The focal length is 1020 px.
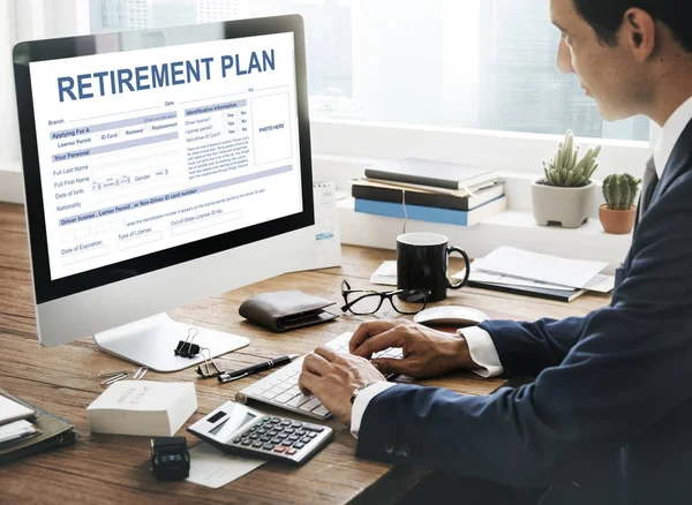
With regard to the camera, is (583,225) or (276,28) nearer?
(276,28)

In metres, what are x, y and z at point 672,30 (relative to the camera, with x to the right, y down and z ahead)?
(0.39, -0.26, 1.20)

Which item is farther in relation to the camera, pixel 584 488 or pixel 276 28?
pixel 276 28

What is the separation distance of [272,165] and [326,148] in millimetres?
887

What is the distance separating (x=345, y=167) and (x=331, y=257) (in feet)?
1.50

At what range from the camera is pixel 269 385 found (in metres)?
1.48

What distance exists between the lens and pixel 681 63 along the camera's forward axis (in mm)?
1235

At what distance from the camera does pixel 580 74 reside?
1.33 metres

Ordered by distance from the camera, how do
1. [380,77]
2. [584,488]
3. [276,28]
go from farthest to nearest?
[380,77] > [276,28] > [584,488]

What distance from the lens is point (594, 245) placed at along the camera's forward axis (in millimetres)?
2131

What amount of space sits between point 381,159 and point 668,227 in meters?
1.48

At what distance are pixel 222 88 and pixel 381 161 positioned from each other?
2.62ft

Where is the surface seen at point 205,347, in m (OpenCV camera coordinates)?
(-0.23, 0.16, 1.66)

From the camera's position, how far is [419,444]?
127cm

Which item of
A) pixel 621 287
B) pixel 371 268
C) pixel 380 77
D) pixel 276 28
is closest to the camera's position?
pixel 621 287

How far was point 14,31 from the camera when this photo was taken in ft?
9.50

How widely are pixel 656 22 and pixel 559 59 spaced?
23cm

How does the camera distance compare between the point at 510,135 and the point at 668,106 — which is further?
the point at 510,135

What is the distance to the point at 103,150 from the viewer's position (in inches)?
59.6

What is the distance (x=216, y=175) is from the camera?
5.53 ft

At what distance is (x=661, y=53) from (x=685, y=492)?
53 centimetres

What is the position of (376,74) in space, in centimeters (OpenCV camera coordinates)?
(8, -46, 262)

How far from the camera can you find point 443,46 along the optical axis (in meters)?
2.52
